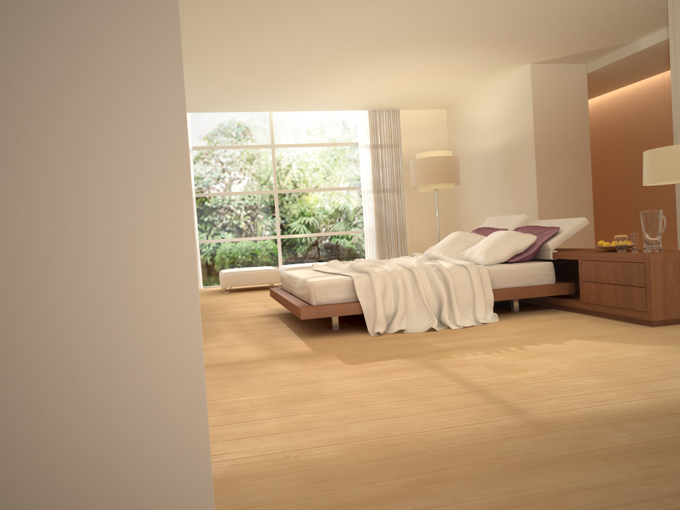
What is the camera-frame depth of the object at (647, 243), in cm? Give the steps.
Opposite edges: (644, 232), (645, 252)
True size across the view ≈ 16.3 cm
Size in pixels = √((645 - 644)² + (252 - 232)²) = 20 px
Focal length ≈ 590 px
Depth = focal length · true size / size in pixels = 590 · 16.3 / 20 = 480.9 cm
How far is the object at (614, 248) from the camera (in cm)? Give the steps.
Opposite edges: (597, 247), (632, 246)
True size across the view ≈ 29.9 cm
Size in pixels = √((632 - 597)² + (247 - 246)²) = 35 px
Depth = focal length · true size / size in pixels = 590 · 29.9 / 35 = 504.0 cm
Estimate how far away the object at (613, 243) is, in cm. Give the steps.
Opposite edges: (598, 242), (631, 242)
True size across the view ≈ 29.1 cm
Size in pixels = 631 - 598 = 33 px
Depth = focal length · true size / size in pixels = 590 · 29.1 / 33 = 520.3 cm
